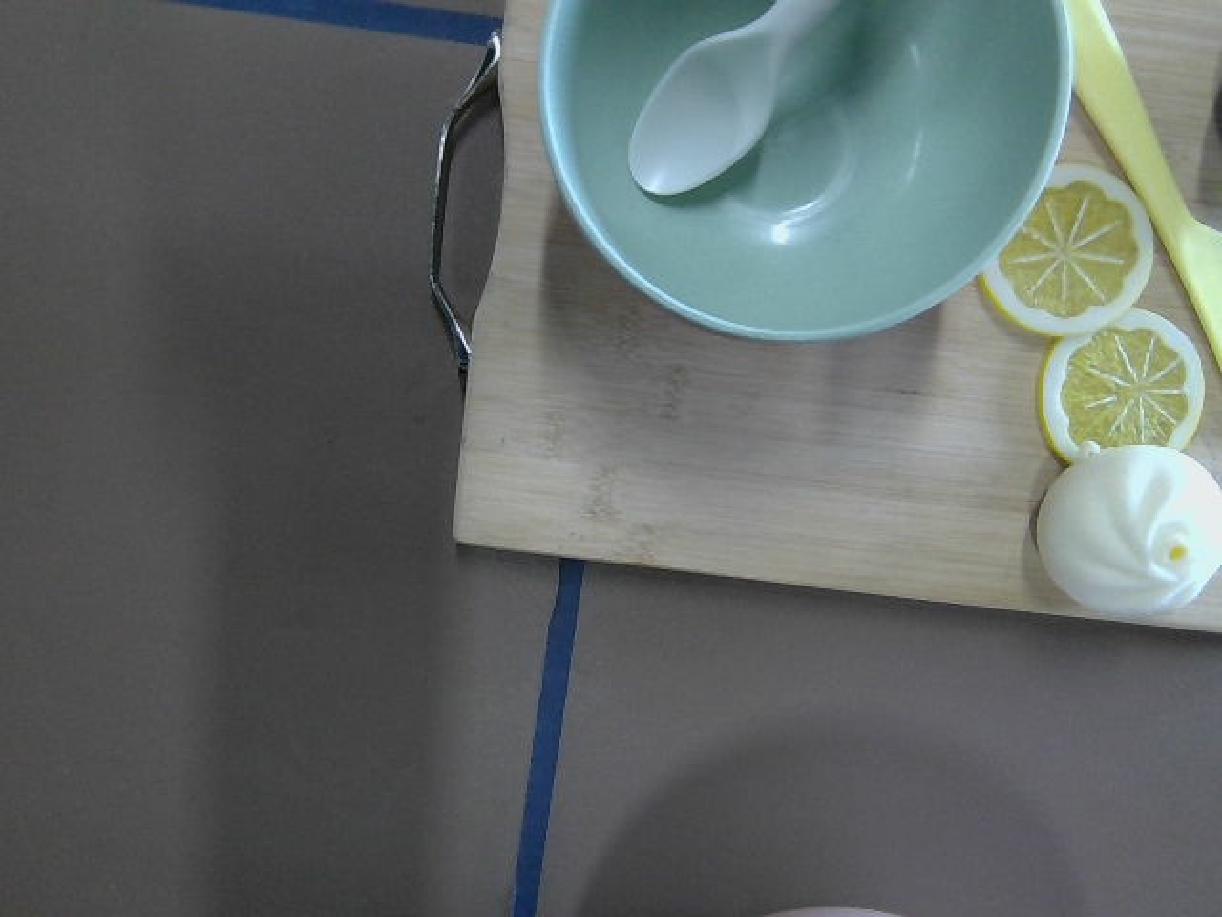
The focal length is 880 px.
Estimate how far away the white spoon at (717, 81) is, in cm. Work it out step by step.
Physical size ≈ 3.2 cm
Edge pixels: (679, 58), (772, 114)
Apparent size = √((772 − 679)² + (114 − 58)²) = 109 px
Distance = focal length × physical size ÷ apparent size = 880 × 3.2 ÷ 109 = 25.8 cm
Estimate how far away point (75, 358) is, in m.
0.316
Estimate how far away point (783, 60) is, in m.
0.251
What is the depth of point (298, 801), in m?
0.334
